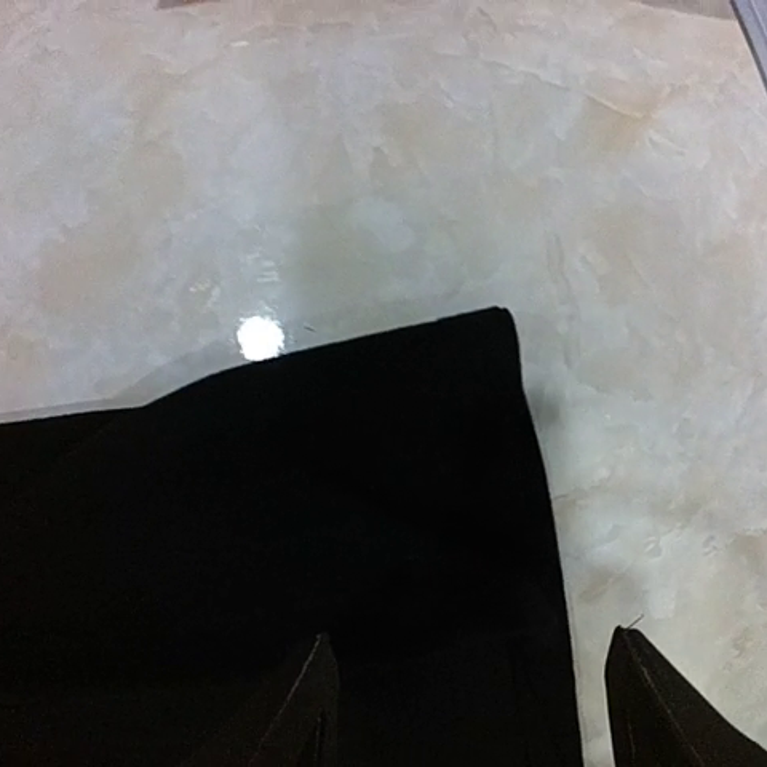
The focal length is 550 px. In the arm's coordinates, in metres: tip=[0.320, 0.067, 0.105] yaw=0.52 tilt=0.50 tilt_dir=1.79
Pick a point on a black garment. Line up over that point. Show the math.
Black garment: at (347, 491)
Going straight down, the gripper lands at: (430, 545)
Offset right in the image: about -0.027 m
Offset up in the image: about 0.020 m
Image right, in the arm's axes = (cos(yaw), sin(yaw)) = (cos(0.52), sin(0.52)) = (0.868, 0.497)
Image up, in the arm's axes = (-sin(yaw), cos(yaw)) = (-0.497, 0.868)
Move = offset right * image right + offset up * image up = -0.027 * (0.868, 0.497) + 0.020 * (-0.497, 0.868) = (-0.033, 0.004) m
Goal = tip + move = (0.320, 0.067) + (-0.033, 0.004) = (0.287, 0.071) m
Distance to move = sqrt((-0.033)^2 + 0.004^2) = 0.033 m
Lined up to begin with (within 0.02 m)? 0.033 >= 0.02, so no
